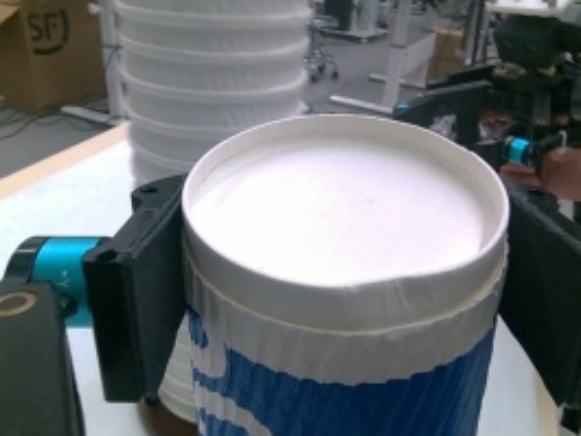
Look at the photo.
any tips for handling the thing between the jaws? squeeze it gently from both sides, since the thin paper-like wall could crumple.
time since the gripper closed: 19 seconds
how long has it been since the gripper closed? 19 seconds
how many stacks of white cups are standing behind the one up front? just one
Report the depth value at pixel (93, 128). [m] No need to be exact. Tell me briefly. Pixel (93, 128) is at a depth of 2.3 meters.
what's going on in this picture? a black gripper is holding a white and blue paper cup stack upside down over a white table, with more white cups stacked behind it in a workshop-like room.
